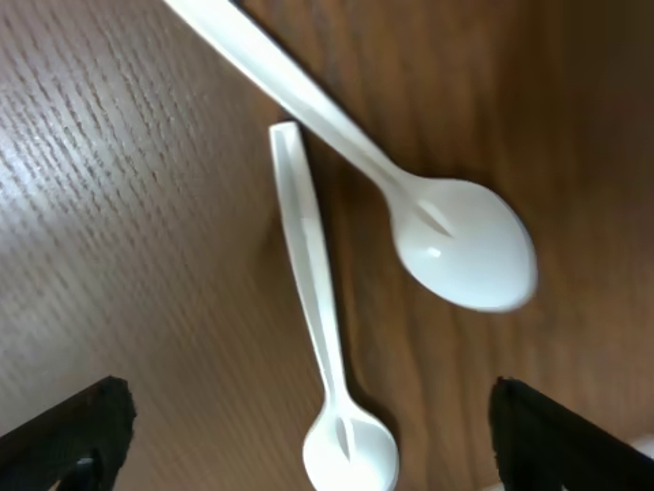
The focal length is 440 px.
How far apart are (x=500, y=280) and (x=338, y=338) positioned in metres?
0.062

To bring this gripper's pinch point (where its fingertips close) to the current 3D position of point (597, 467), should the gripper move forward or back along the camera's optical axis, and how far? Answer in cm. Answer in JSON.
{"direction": "back", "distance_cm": 3.3}

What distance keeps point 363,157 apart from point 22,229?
0.360 ft

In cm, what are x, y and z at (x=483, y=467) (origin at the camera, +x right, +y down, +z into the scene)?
(6.8, 9.7, 19.5)

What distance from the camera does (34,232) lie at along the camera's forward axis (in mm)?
135

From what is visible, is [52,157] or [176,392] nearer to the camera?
[52,157]

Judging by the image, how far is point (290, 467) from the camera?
0.599 feet

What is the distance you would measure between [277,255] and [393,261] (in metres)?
0.040

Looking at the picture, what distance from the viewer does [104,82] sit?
122 mm

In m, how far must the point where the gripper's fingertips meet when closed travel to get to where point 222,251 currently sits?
0.066

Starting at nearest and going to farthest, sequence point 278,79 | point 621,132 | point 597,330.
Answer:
point 278,79 < point 621,132 < point 597,330

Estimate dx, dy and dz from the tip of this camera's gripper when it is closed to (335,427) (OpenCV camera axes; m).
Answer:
(0.009, 0.038, 0.080)

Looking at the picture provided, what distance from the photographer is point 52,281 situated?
14.1 cm

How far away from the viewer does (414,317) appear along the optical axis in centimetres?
16.3

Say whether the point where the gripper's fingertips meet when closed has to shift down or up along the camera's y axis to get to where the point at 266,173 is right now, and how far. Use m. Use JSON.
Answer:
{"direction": "up", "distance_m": 0.056}

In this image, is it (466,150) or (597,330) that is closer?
(466,150)

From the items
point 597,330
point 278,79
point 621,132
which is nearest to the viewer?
point 278,79

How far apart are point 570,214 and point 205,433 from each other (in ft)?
0.515

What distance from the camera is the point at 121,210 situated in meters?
0.136

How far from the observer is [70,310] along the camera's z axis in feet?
0.478

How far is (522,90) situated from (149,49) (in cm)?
11.1

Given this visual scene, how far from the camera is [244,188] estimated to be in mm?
138

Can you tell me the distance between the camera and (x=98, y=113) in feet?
0.411

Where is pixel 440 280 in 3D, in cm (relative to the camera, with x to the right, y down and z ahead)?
(4.0, 1.2, 15.8)

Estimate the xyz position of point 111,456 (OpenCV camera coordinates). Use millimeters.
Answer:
(-43, 42, 85)

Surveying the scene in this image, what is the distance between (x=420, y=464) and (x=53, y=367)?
15.1 centimetres
